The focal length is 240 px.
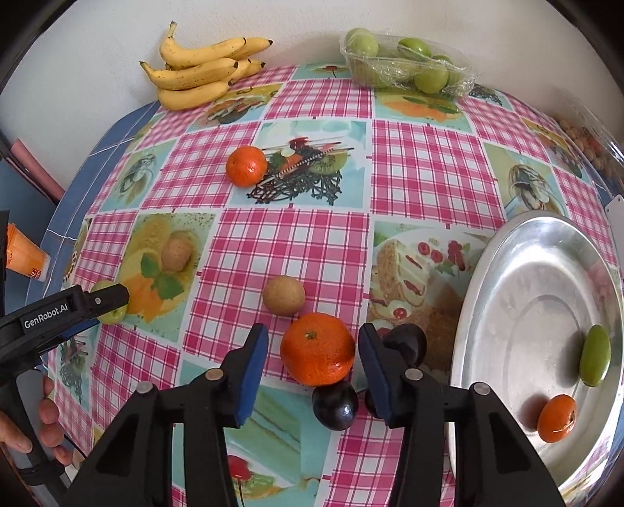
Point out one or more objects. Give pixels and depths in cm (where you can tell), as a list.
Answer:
- brown round kiwi-like fruit (284, 295): 13.9 cm
- small green fruit (595, 361)
- round silver metal tray (507, 249): 12.3 cm
- small orange mandarin (246, 166): 17.8 cm
- large orange mandarin (317, 349): 11.2 cm
- pink checked desk (273, 241): 17.7 cm

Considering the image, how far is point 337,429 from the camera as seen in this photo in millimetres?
109

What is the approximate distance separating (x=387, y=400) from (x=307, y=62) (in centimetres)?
47.0

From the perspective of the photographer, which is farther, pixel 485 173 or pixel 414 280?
pixel 485 173

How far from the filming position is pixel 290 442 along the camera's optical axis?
122 mm

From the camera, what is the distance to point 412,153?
19.0 centimetres

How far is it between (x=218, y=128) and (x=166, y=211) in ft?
0.428

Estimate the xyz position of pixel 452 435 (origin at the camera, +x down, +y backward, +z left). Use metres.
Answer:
(0.084, -0.083, -0.072)

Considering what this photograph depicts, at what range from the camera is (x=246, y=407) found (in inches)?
2.88

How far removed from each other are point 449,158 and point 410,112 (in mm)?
82

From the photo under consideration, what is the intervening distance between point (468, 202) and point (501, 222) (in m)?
0.036

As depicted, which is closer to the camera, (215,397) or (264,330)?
(215,397)

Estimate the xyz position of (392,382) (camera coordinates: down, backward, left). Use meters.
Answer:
(0.040, -0.074, -0.029)

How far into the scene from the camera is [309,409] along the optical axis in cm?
13.0

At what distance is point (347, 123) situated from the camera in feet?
0.707

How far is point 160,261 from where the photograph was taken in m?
0.190

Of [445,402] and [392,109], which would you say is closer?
[445,402]

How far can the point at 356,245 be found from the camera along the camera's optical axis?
16.5 cm
